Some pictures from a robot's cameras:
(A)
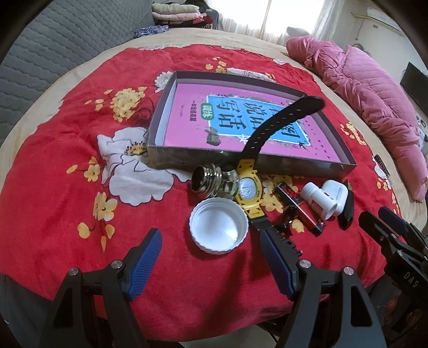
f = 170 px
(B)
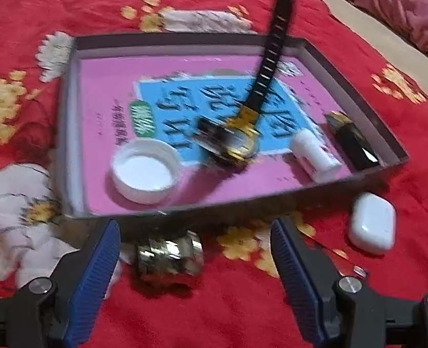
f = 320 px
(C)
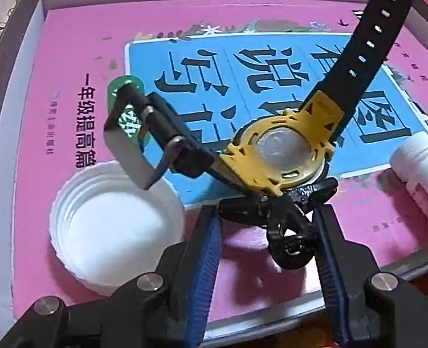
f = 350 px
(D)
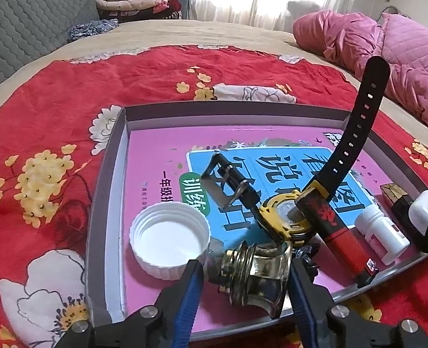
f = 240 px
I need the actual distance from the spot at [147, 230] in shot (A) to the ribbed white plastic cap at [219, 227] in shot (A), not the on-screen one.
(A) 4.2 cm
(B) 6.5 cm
B
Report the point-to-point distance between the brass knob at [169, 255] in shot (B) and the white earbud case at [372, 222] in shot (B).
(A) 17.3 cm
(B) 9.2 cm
A
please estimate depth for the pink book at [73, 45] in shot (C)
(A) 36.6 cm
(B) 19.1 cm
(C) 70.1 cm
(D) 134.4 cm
B
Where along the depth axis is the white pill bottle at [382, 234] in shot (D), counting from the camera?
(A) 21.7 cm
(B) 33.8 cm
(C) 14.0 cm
C
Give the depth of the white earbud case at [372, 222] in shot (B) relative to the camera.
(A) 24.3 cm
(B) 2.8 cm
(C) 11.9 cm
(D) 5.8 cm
A
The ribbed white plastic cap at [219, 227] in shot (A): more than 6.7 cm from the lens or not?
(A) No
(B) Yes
B
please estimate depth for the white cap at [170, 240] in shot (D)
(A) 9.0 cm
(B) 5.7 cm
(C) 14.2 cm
C
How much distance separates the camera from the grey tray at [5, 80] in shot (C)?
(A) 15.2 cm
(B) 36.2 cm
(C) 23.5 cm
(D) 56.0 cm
A
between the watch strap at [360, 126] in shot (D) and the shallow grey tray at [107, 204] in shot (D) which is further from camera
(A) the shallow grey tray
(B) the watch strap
A
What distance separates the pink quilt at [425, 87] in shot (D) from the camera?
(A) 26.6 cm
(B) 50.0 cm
B
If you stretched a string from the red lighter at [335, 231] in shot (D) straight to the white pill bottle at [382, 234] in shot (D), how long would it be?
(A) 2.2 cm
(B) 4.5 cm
B
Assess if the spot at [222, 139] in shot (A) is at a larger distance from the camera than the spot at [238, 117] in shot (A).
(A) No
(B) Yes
A
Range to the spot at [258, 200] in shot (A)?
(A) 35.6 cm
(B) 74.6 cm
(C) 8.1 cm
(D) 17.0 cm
D
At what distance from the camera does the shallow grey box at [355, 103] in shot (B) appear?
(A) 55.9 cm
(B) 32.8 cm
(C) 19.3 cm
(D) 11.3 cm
B
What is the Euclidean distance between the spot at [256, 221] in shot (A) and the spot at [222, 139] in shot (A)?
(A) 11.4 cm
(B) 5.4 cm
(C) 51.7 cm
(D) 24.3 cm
A
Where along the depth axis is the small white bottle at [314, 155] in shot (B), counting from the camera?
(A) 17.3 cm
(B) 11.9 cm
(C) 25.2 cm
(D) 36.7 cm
C
